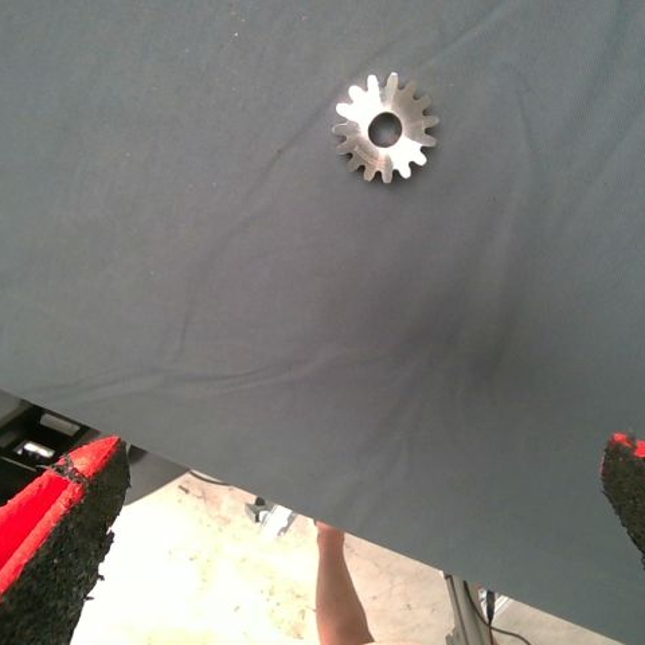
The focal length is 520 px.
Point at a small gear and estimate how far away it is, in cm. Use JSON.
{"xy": [378, 104], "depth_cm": 26.4}
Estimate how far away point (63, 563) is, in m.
0.075
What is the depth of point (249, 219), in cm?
30.0
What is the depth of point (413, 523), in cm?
38.7
